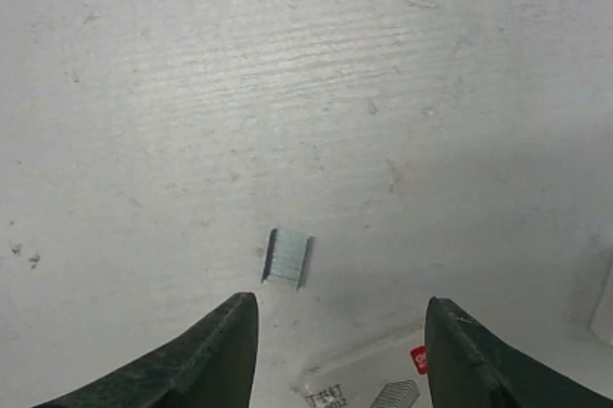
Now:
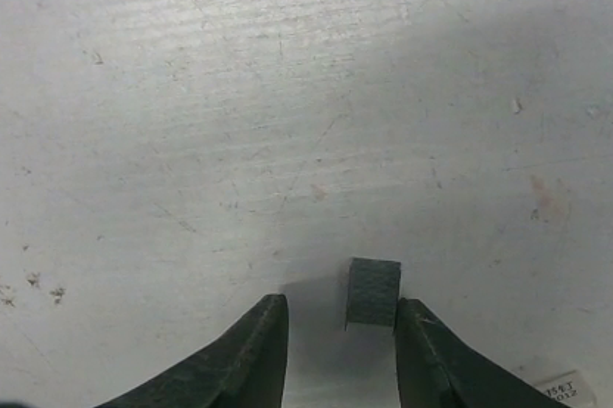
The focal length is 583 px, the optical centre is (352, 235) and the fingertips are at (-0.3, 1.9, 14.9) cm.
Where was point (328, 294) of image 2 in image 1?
[244, 255]
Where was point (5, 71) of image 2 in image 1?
[7, 88]
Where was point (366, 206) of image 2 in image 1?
[269, 185]
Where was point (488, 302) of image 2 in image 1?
[364, 259]
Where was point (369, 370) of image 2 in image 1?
[279, 318]
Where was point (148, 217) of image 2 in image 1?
[107, 197]
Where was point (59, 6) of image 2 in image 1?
[50, 42]
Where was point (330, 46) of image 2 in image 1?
[240, 68]
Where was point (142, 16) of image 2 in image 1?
[108, 48]
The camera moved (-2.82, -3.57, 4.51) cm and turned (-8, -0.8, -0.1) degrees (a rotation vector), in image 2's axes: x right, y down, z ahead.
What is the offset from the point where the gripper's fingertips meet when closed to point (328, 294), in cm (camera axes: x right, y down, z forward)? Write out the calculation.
Same point in image 1: (244, 255)
Lens distortion: small
Without the rotation = (244, 255) rotated by (8, 0.8, 0.1) degrees = (252, 173)
Shift in y = 173 - 294 = -121 px
Pixels from centre = 173 - 235 = -62 px
Depth = (focal length * move down - pixels from centre * move ahead) / shift = (583 * (-3.57) - (-62) * 4.51) / (-121) = (-2081.31 - (-279.62)) / (-121) = -1801.69 / (-121) = 14.9 cm
Right of the camera = (x - centre x) * depth / focal length = (328 - 352) * 14.9 / 583 = -0.6 cm
Down from the camera = (y - centre y) * depth / focal length = (294 - 235) * 14.9 / 583 = 1.5 cm
From the fingertips = (right, down, depth) - fingertips = (-0.6, 1.5, 14.9) - (-0.3, 1.9, 14.9) = (-0.3, -0.4, 0.0) cm
Between the fingers? yes
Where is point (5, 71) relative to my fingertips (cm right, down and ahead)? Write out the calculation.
Same point in image 1: (7, 88)
Lens distortion: small
Without the rotation = (7, 88) rotated by (8, 0.8, 0.1) degrees = (2, -1)
Shift in y = -1 - 71 = -72 px
Pixels from centre = -1 - 235 = -236 px
Depth = (focal length * move down - pixels from centre * move ahead) / shift = (583 * (-3.57) - (-236) * 4.51) / (-72) = (-2081.31 - (-1064.36)) / (-72) = -1016.95 / (-72) = 14.1 cm
Right of the camera = (x - centre x) * depth / focal length = (5 - 352) * 14.1 / 583 = -8.4 cm
Down from the camera = (y - centre y) * depth / focal length = (71 - 235) * 14.1 / 583 = -4.0 cm
From the fingertips = (right, down, depth) - fingertips = (-8.4, -4.0, 14.1) - (-0.3, 1.9, 14.9) = (-8.1, -5.9, -0.8) cm
Between the fingers? no
